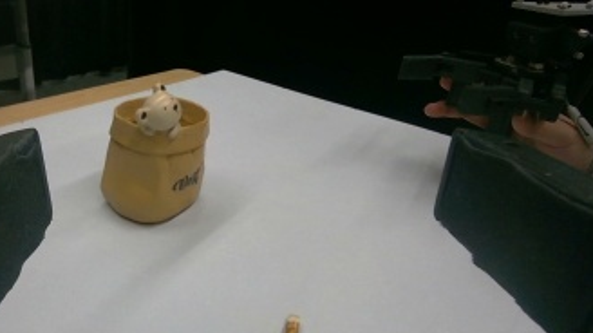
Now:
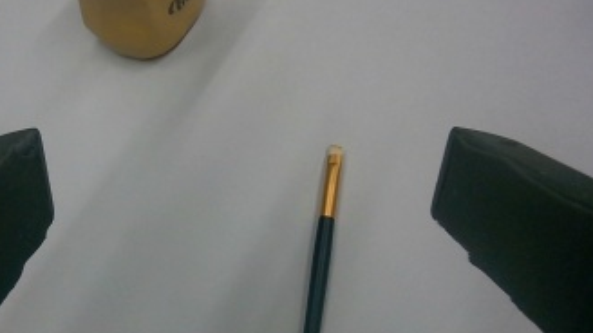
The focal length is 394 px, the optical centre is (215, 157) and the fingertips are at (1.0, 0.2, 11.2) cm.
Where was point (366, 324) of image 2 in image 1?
out of view
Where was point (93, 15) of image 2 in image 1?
[111, 178]
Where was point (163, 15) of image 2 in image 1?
[168, 188]
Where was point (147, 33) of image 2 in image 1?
[151, 199]
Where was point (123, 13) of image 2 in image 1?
[139, 178]
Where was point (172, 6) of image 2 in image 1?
[176, 184]
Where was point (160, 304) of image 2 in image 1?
out of view
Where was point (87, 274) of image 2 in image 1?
out of view
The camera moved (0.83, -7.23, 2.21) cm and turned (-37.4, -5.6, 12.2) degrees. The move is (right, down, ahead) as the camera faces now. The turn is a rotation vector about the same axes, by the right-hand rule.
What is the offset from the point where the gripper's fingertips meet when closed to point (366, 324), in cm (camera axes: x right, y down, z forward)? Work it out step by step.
In image 1: out of view, so can't triangulate
Estimated depth ~ 17.7 cm
Right of the camera = (x - centre x) * depth / focal length = (366 - 215) * 17.7 / 394 = 6.8 cm
Down from the camera = (y - centre y) * depth / focal length = (324 - 157) * 17.7 / 394 = 7.5 cm
From the fingertips = (right, down, depth) - fingertips = (6.8, 7.5, 17.7) - (1.0, 0.2, 11.2) = (5.8, 7.3, 6.5) cm
Between the fingers? no
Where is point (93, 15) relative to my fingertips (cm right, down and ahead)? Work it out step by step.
In image 1: (111, 178)
Lens distortion: small
Corrected for the turn = (111, 178) rotated by (37.4, 5.6, -12.2) degrees = (114, -83)
Parallax in y = -83 - 15 = -98 px
Pixels from centre = -83 - 157 = -240 px
Depth = (focal length * move down - pixels from centre * move ahead) / parallax = (394 * (-7.23) - (-240) * 2.21) / (-98) = (-2848.62 - (-530.4)) / (-98) = -2318.22 / (-98) = 23.7 cm
Right of the camera = (x - centre x) * depth / focal length = (93 - 215) * 23.7 / 394 = -7.3 cm
Down from the camera = (y - centre y) * depth / focal length = (15 - 157) * 23.7 / 394 = -8.5 cm
From the fingertips = (right, down, depth) - fingertips = (-7.3, -8.5, 23.7) - (1.0, 0.2, 11.2) = (-8.3, -8.7, 12.5) cm
Between the fingers? no
